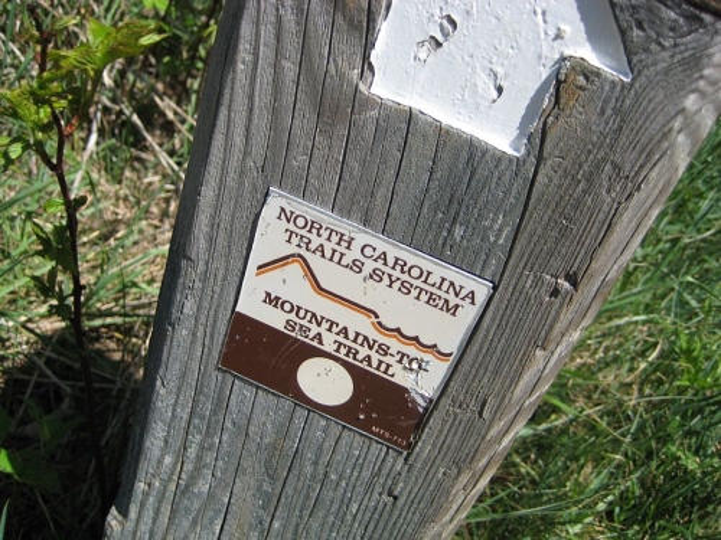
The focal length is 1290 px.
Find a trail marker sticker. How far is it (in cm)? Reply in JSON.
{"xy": [348, 321], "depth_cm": 53.8}
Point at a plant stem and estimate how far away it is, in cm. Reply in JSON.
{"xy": [72, 272], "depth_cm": 62.0}
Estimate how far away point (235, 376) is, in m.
0.578
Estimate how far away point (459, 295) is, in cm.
51.9
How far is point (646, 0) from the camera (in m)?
0.438
